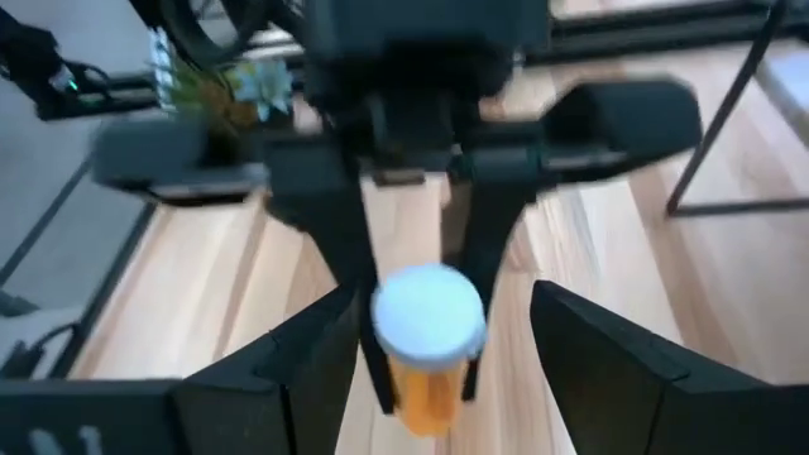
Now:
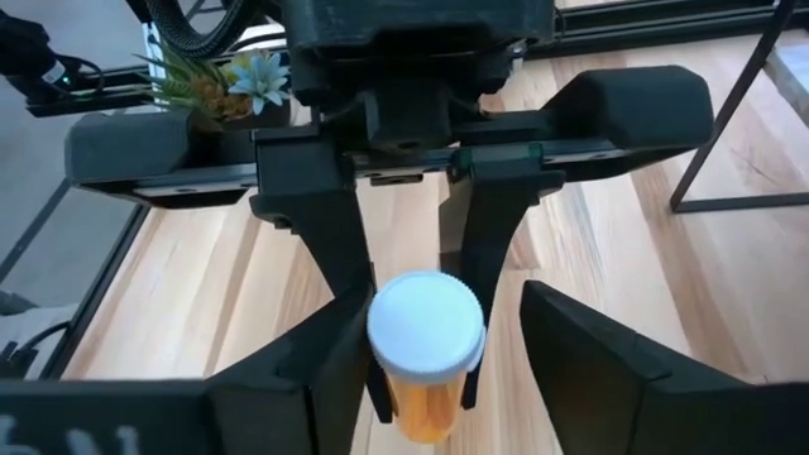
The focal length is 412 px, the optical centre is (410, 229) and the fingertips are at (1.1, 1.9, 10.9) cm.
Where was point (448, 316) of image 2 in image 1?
[449, 306]
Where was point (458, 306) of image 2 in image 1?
[458, 297]
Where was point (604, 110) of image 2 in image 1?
[599, 116]
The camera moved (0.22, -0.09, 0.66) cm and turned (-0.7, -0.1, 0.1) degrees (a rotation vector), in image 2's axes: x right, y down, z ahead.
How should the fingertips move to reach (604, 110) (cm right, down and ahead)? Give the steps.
Same point in image 1: (599, 116)
Lens distortion: small
Without the rotation = (599, 116) rotated by (0.7, 0.1, -0.1) degrees = (600, 110)
Disparity in x = 600 - 604 = -4 px, too small to triangulate
Depth by eye ~ 11.6 cm
Right of the camera = (x - centre x) * depth / focal length = (604 - 410) * 11.6 / 412 = 5.5 cm
Down from the camera = (y - centre y) * depth / focal length = (110 - 229) * 11.6 / 412 = -3.4 cm
Offset = (right, down, depth) - fingertips = (5.5, -3.4, 11.6) - (1.1, 1.9, 10.9) = (4.4, -5.3, 0.7) cm
Between the fingers? no
